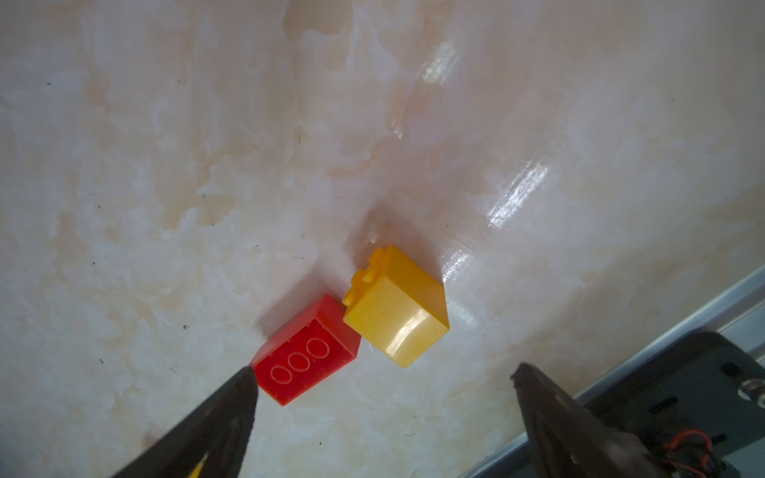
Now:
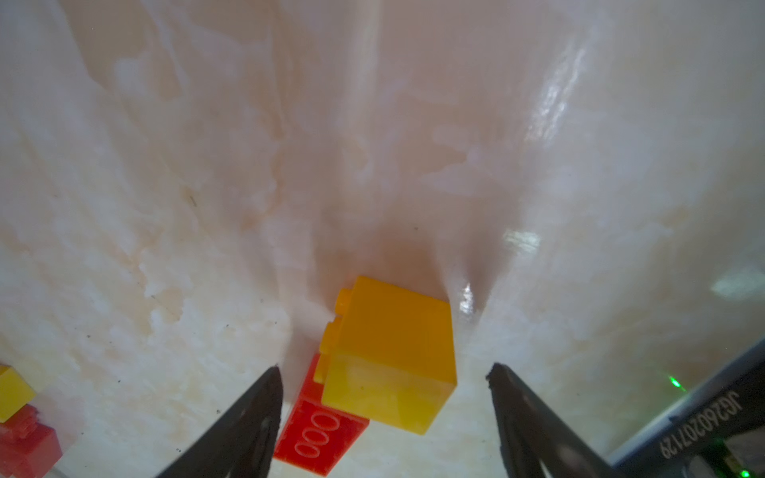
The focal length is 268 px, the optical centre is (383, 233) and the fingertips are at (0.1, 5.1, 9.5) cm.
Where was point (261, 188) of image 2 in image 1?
[357, 154]
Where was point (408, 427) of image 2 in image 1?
[397, 358]
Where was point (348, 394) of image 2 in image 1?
[367, 318]
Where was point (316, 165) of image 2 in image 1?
[405, 157]
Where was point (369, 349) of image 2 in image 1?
[403, 287]
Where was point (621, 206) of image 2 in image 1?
[565, 259]
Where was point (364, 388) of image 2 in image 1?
[384, 315]
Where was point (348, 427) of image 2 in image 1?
[334, 358]
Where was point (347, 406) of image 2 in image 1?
[360, 328]
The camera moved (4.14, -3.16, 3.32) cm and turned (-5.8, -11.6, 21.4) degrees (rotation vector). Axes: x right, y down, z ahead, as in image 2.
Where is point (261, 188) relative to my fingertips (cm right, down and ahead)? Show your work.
Same point in image 1: (357, 154)
Lens distortion: small
With the camera's turn undone = (357, 154) rotated by (5.8, 11.6, -21.4) degrees = (377, 130)
Disparity in x = 377 - 261 = 116 px
Pixels from centre = 377 - 383 = -6 px
Depth = (focal length * move right - pixels from centre * move ahead) / disparity = (268 * 4.14 - (-6) * 3.32) / 116 = (1109.52 - (-19.92)) / 116 = 1129.44 / 116 = 9.7 cm
Right of the camera = (x - centre x) * depth / focal length = (261 - 383) * 9.7 / 268 = -4.4 cm
Down from the camera = (y - centre y) * depth / focal length = (188 - 233) * 9.7 / 268 = -1.6 cm
From the fingertips = (right, down, depth) - fingertips = (-4.4, -1.6, 9.7) - (0.1, 5.1, 9.5) = (-4.5, -6.7, 0.2) cm
Between the fingers? no
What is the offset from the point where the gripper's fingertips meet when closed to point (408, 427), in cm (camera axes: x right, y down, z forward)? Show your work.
Same point in image 1: (397, 358)
Lens distortion: small
With the camera's turn undone = (397, 358) rotated by (5.8, 11.6, -21.4) degrees = (491, 308)
Disparity in y = 308 - 427 = -119 px
Pixels from centre = 308 - 233 = 75 px
Depth = (focal length * move down - pixels from centre * move ahead) / disparity = (268 * (-3.16) - 75 * 3.32) / (-119) = (-846.88 - 249) / (-119) = -1095.88 / (-119) = 9.2 cm
Right of the camera ~ 0.9 cm
Down from the camera ~ 6.3 cm
From the fingertips = (right, down, depth) - fingertips = (0.9, 6.3, 9.2) - (0.1, 5.1, 9.5) = (0.8, 1.2, -0.3) cm
Between the fingers? yes
